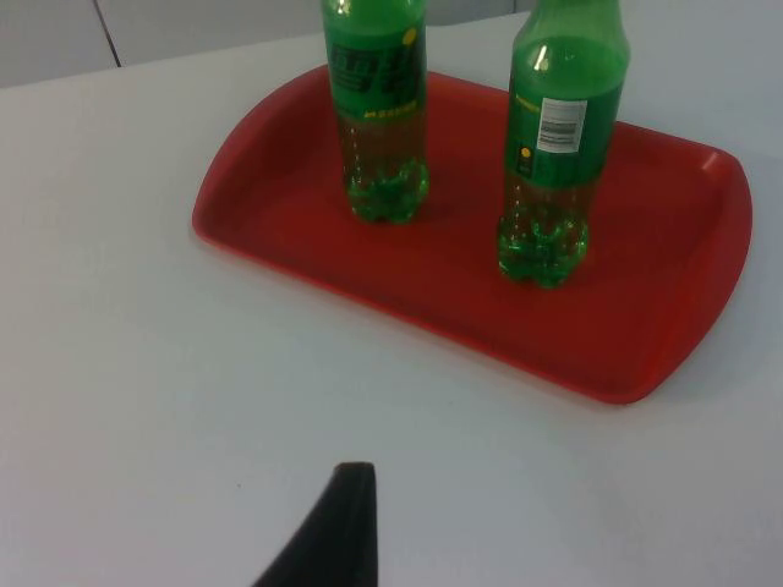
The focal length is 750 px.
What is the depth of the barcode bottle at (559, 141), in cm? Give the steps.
Actual size ≈ 5.7 cm
Edges: (506, 137), (608, 146)
Apparent size = √((608 − 506)² + (146 − 137)²) = 102 px
Distance from the camera = focal length × actual size / apparent size = 750 × 5.7 / 102 = 41.9 cm
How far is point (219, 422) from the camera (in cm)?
45.5
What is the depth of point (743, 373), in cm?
46.4
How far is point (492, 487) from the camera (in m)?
0.422
